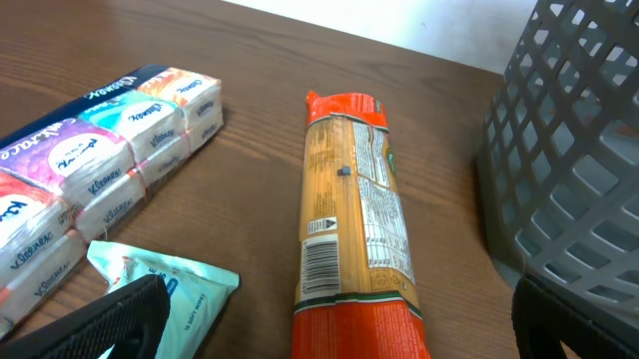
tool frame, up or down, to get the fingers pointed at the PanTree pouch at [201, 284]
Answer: It's down in the gripper's frame.
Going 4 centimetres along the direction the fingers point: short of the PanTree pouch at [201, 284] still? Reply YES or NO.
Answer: YES
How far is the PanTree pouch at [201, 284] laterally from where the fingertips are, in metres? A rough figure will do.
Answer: Something like 0.07 metres to the left.
